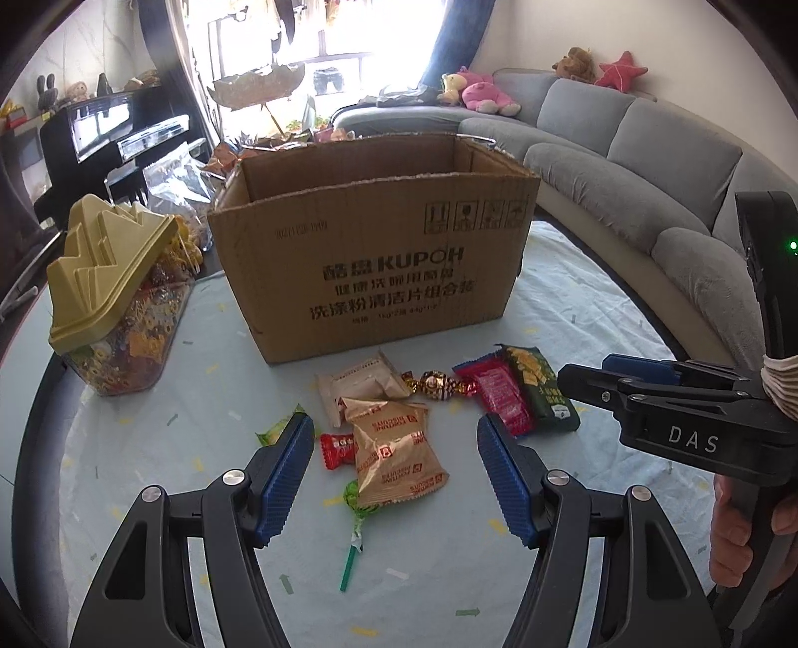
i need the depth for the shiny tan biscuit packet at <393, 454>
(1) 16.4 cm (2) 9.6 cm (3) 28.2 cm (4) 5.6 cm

1

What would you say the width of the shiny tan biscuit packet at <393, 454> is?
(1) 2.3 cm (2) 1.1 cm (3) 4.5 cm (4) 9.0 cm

3

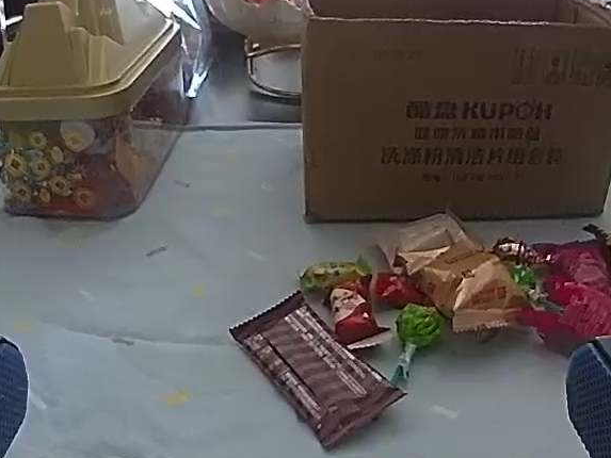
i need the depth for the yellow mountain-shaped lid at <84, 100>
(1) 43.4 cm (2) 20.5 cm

1

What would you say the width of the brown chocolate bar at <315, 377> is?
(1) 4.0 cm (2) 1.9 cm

1

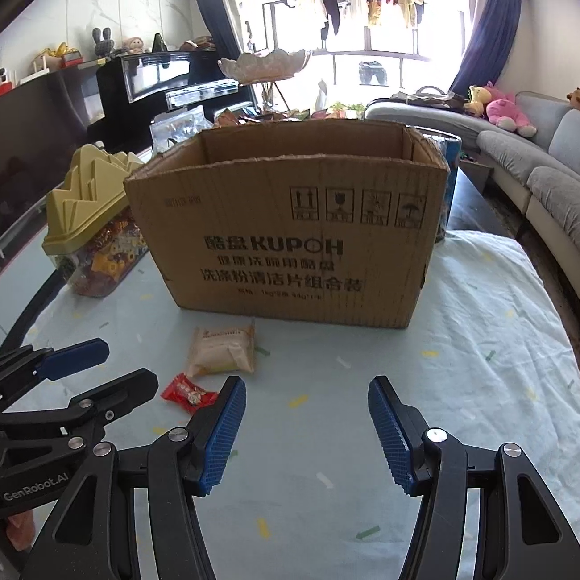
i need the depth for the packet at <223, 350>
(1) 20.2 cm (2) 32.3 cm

1

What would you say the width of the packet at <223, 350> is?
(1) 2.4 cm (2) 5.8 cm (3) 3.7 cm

3

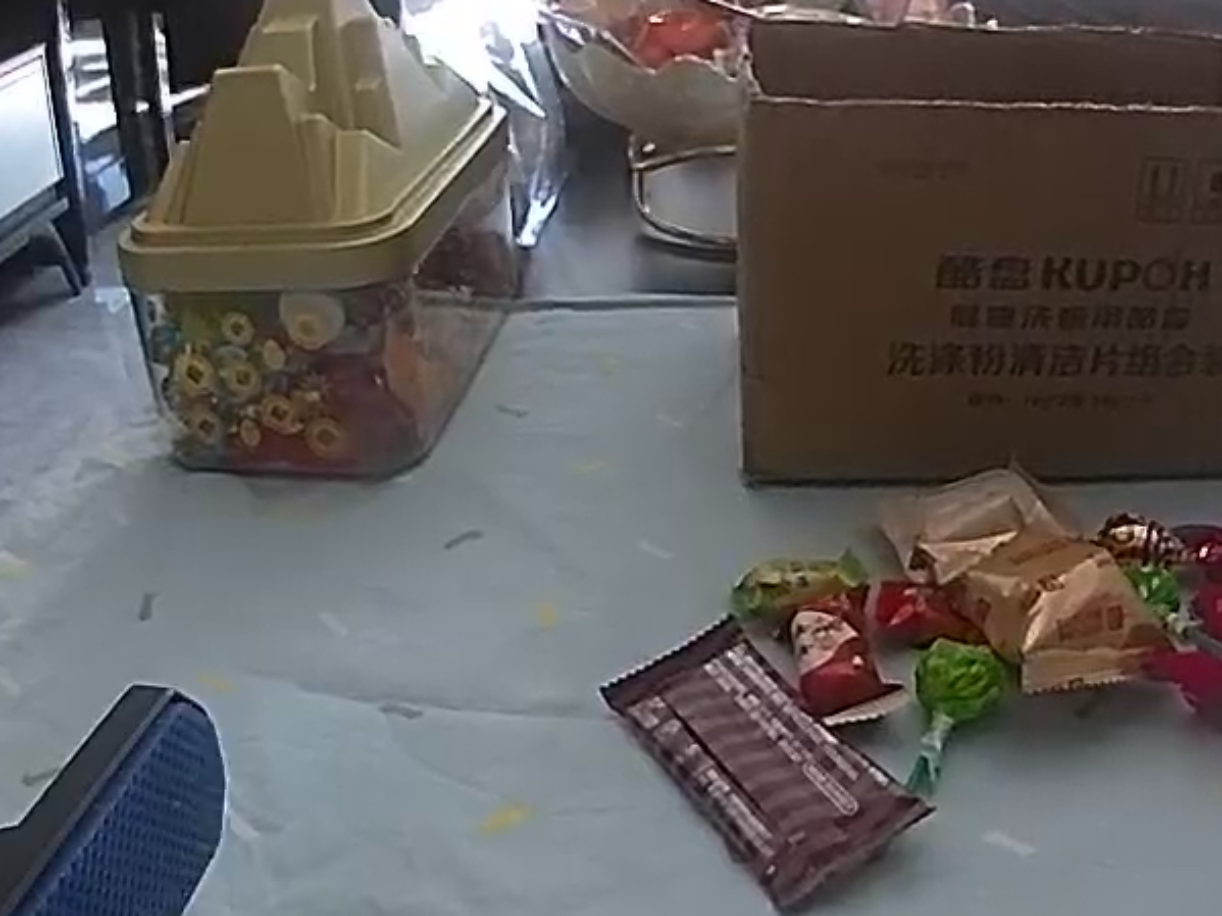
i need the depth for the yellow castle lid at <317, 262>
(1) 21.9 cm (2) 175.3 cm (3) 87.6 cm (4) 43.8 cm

4

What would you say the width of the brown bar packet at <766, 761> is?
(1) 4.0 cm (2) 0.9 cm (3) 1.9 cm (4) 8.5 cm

1

